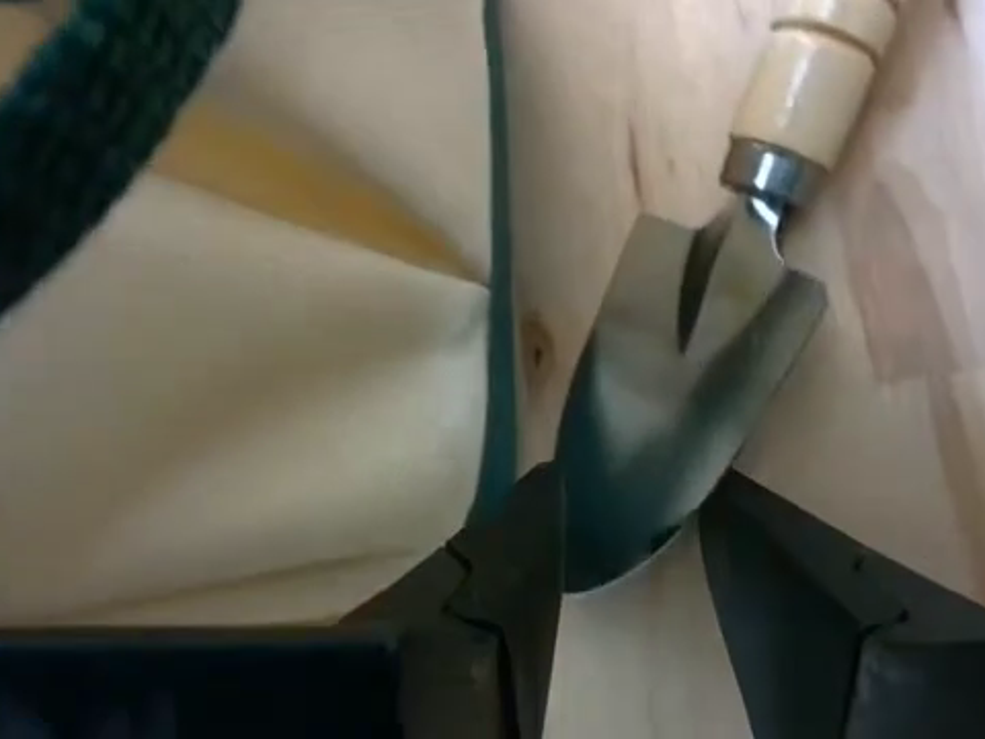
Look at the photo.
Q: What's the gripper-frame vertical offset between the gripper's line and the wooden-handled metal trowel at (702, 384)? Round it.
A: 2 centimeters up.
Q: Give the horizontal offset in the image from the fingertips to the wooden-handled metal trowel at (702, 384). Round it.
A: 1 centimeter to the right, approximately.
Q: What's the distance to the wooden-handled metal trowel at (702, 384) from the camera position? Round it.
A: It's roughly 10 centimeters from the lens.
